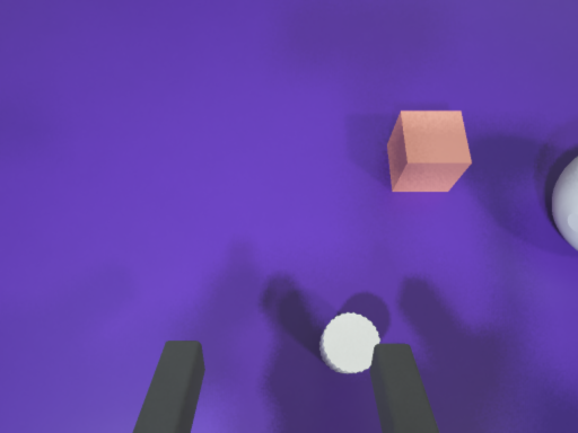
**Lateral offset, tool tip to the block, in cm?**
Right: 6.5 cm.

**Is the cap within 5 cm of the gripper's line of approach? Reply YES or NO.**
YES.

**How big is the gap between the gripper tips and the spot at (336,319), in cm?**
Around 4.2 cm.

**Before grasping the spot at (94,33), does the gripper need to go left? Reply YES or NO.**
YES.

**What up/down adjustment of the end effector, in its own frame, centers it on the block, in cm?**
Up: 3.3 cm.

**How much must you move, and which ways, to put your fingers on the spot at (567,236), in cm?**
Right: 12.8 cm / up: 0.1 cm / forward: 6.8 cm.

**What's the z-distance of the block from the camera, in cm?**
Around 18.2 cm.

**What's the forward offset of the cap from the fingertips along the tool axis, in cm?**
Around 2.6 cm.

